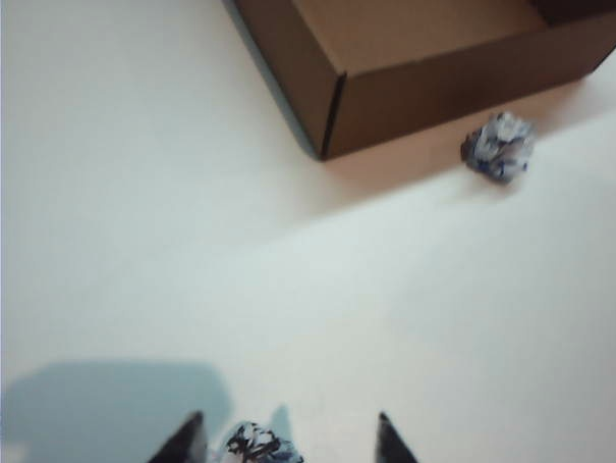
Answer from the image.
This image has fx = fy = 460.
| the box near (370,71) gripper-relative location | right: 2.3 centimeters / up: 4.8 centimeters / forward: 14.5 centimeters |
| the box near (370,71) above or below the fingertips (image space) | above |
